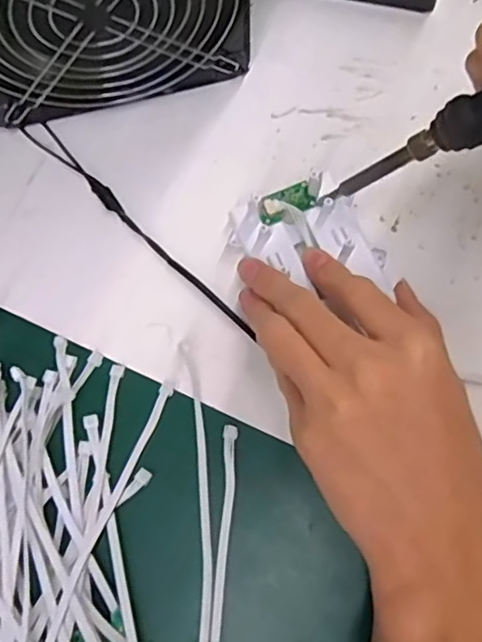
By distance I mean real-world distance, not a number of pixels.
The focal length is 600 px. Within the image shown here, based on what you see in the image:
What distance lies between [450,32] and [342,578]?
0.998ft

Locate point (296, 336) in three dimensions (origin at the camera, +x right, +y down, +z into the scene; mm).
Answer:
(24, 6, 255)

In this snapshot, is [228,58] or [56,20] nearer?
[56,20]

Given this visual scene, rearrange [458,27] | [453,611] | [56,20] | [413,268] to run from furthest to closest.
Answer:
[458,27]
[413,268]
[56,20]
[453,611]

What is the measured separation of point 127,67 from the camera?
30.7cm

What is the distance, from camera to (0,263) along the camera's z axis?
32.1cm

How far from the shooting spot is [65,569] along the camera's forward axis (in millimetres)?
272

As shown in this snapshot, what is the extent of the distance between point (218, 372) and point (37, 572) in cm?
12.0

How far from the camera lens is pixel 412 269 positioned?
1.007ft

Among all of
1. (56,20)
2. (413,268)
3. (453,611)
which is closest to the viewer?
(453,611)

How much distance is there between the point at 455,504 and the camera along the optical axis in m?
0.23

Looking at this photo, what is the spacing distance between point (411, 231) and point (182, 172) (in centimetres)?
13.0

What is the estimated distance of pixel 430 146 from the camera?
0.844 feet

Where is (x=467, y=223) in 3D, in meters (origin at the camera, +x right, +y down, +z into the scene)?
(0.120, -0.053, 0.311)

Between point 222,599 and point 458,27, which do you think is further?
point 458,27

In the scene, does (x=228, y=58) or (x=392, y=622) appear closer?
(x=392, y=622)

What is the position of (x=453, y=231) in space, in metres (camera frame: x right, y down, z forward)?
(0.113, -0.048, 0.310)

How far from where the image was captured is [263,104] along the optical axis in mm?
338

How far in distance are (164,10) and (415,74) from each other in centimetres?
15.1

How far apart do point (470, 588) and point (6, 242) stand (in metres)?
0.28

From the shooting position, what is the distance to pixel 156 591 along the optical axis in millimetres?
282

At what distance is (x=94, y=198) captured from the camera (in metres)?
0.32

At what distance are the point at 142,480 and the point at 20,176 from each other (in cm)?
18.0
